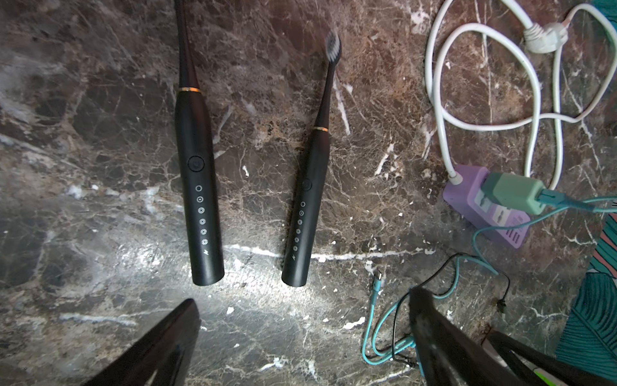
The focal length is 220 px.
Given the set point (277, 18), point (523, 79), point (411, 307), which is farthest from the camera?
point (523, 79)

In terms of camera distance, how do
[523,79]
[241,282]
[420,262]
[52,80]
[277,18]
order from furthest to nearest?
[523,79] > [420,262] > [241,282] > [277,18] > [52,80]

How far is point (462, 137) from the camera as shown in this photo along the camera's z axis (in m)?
0.287

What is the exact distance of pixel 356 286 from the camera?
25.4 centimetres

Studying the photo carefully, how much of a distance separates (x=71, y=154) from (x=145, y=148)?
0.043 meters

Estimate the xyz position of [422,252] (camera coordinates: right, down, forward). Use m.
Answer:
(0.159, 0.081, 0.288)

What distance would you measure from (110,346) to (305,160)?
208 mm

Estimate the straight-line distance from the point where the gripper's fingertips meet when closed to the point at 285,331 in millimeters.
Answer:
161

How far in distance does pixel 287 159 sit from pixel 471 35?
277 mm

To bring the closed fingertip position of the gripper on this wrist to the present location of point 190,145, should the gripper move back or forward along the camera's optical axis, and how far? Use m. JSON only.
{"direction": "forward", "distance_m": 0.055}

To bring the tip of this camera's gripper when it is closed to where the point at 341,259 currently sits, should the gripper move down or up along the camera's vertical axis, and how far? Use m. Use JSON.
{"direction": "down", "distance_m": 0.024}

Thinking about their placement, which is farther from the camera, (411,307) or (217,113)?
(217,113)

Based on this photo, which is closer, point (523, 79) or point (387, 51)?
point (387, 51)

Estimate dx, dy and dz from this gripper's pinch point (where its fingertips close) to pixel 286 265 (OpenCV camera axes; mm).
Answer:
(-15, 17, 104)

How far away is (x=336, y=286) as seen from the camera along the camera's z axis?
24.3 cm

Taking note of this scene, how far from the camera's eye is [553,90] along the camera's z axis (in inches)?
13.54

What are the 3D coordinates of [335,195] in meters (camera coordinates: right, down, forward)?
(0.034, 0.008, 0.226)

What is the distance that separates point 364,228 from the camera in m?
0.246

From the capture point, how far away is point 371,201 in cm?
24.4

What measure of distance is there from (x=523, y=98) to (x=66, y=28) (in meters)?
0.517

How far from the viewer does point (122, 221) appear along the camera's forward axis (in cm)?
16.0

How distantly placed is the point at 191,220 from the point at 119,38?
125mm

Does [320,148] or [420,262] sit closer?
[320,148]

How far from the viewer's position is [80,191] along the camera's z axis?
14.9cm

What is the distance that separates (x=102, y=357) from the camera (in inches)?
6.61

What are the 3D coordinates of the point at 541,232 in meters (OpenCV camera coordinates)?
(0.450, 0.079, 0.406)

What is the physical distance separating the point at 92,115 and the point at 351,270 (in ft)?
0.852
